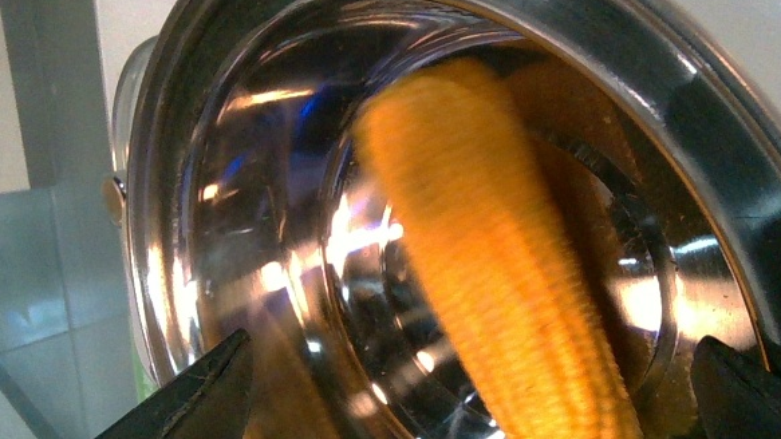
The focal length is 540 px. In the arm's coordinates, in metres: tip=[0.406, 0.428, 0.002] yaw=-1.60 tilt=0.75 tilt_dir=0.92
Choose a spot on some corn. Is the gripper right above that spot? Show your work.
Corn: at (509, 308)
Where the gripper would land: (627, 277)
Error right in the image ~ -0.021 m
Error up in the image ~ -0.006 m
Image right, in the arm's axes = (cos(yaw), sin(yaw)) = (cos(-1.60), sin(-1.60)) = (-0.029, -1.000)
Image up, in the arm's axes = (-sin(yaw), cos(yaw)) = (1.000, -0.029)
Move = error right * image right + error up * image up = -0.021 * (-0.029, -1.000) + (-0.006) * (1.000, -0.029) = (-0.005, 0.021) m
Goal = tip + move = (0.406, 0.428) + (-0.005, 0.021) = (0.401, 0.449) m
Length of the move = sqrt((-0.005)**2 + 0.021**2) = 0.022 m
Lined up (within 0.02 m)? 0.022 >= 0.02, so no
